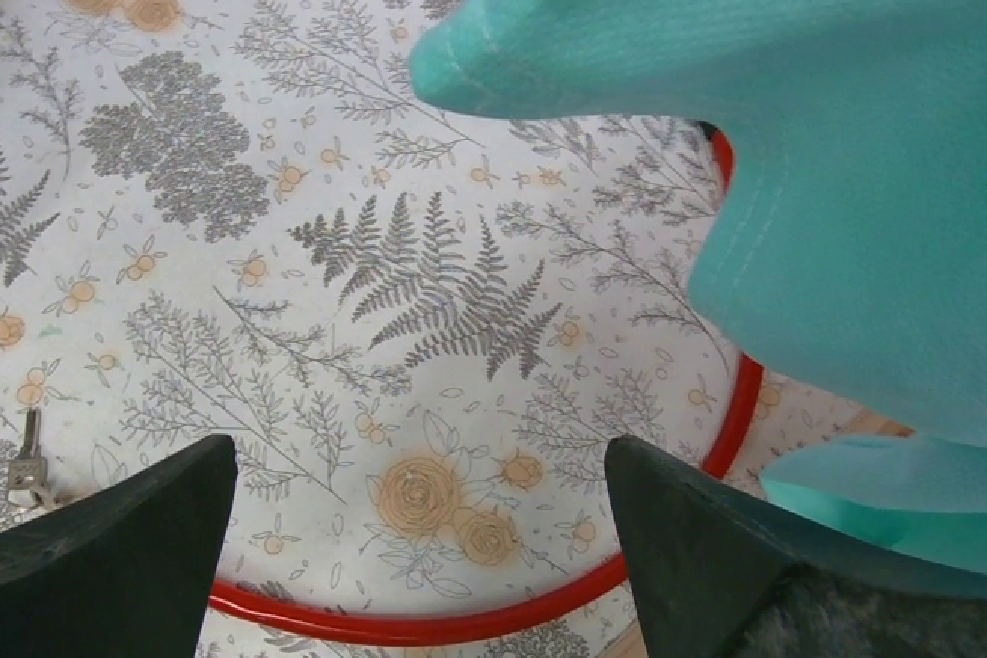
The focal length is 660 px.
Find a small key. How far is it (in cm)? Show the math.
Pixel: (29, 468)
Opposite edges: (27, 417), (27, 489)
Apparent size = 489 - 417 = 72 px
Actual size ≈ 3.7 cm
Depth = focal length * actual size / apparent size = 660 * 3.7 / 72 = 33.9 cm
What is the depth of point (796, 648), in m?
0.074
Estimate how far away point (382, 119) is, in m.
0.389
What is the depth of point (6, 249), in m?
0.357
